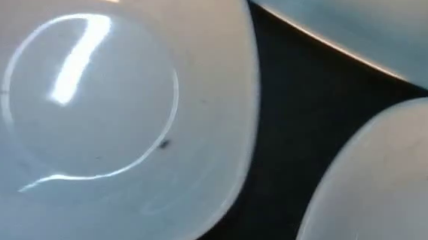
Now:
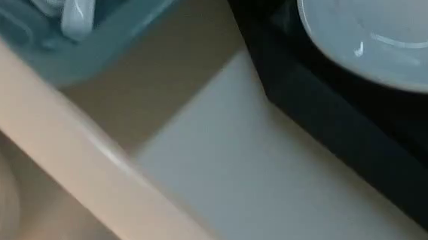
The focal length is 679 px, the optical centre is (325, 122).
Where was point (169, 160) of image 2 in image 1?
out of view
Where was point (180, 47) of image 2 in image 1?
out of view
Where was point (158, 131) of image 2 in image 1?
out of view
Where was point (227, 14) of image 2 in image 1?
out of view
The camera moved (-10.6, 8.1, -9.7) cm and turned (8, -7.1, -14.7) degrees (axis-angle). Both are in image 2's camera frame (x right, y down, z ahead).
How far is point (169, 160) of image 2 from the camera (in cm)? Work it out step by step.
Match in image 1: out of view, so can't triangulate
Depth by eye ≈ 35.2 cm
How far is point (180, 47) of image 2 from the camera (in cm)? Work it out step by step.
Match in image 1: out of view, so can't triangulate
Depth by eye ≈ 36.1 cm
